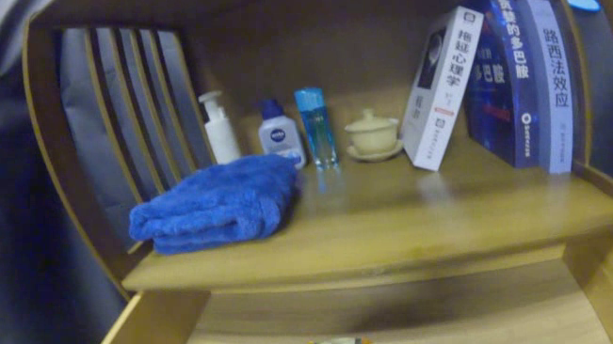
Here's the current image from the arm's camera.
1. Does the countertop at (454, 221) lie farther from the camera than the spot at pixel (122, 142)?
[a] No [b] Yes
a
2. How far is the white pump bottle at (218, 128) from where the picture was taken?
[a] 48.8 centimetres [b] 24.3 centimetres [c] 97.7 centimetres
a
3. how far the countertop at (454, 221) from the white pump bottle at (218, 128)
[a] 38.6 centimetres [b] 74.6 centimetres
a
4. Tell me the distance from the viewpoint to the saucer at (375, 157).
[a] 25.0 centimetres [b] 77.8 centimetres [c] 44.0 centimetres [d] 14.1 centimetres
c
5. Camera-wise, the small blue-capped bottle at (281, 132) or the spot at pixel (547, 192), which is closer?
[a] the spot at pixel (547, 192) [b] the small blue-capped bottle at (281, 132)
a
